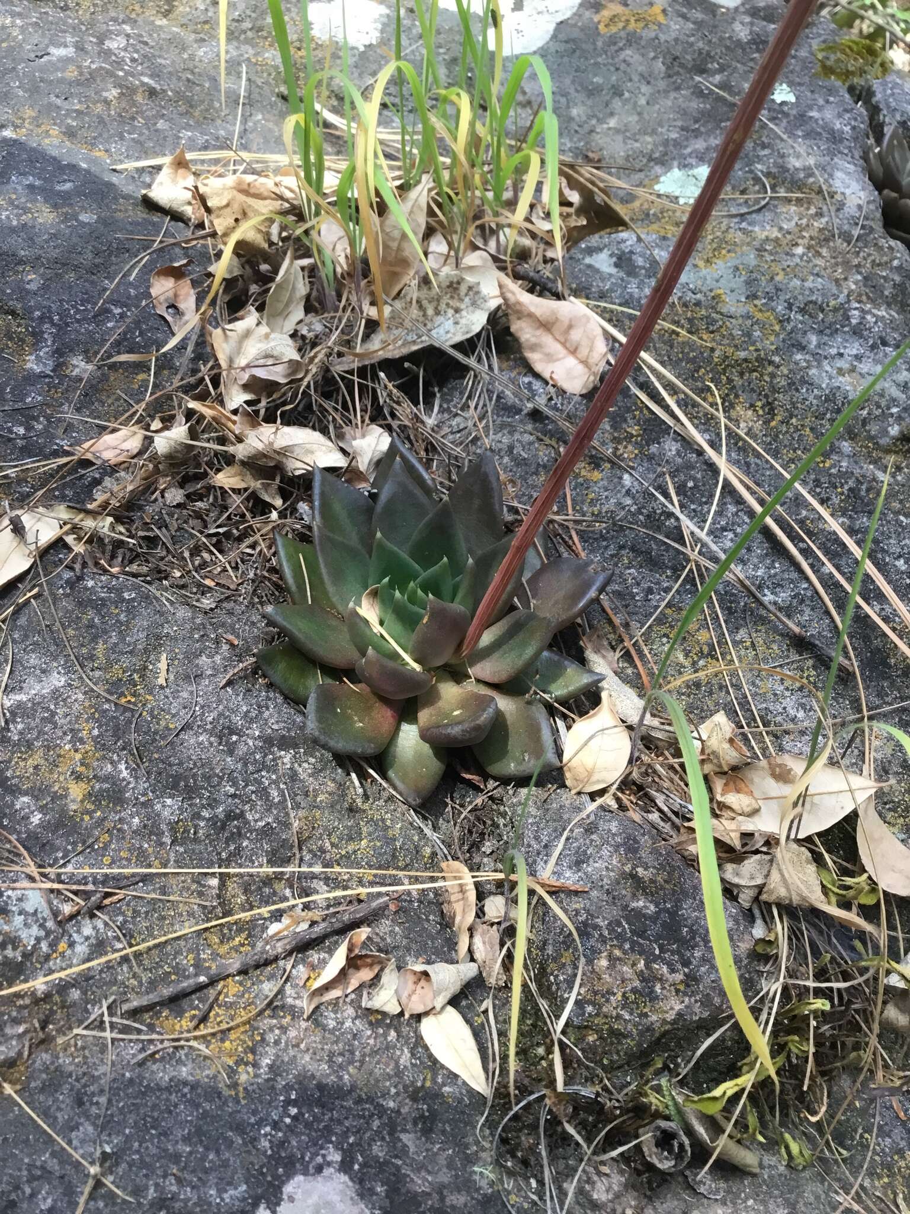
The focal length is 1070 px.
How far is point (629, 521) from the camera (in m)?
0.419
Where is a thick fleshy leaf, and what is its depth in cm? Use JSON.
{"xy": [478, 504], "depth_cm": 38.1}
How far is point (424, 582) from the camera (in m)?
0.373
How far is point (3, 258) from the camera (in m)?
0.423
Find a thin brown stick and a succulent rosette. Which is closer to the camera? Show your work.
Thin brown stick: pixel (259, 955), depth ≈ 30.9 cm
Succulent rosette: pixel (421, 623), depth ≈ 35.1 cm
Comparison: 30.9 < 35.1
Answer: thin brown stick
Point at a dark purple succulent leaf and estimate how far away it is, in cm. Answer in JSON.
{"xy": [553, 677], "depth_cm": 37.4}
